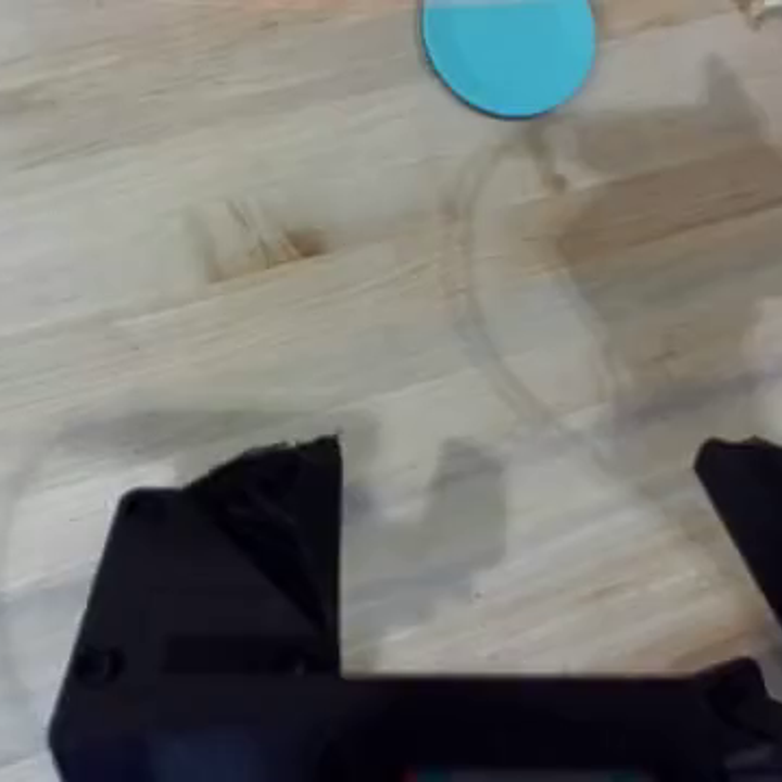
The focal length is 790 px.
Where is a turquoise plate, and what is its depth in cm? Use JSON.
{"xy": [511, 51], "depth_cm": 50.7}
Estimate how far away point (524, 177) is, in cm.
50.7
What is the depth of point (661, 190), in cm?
52.2
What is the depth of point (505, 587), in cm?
48.4
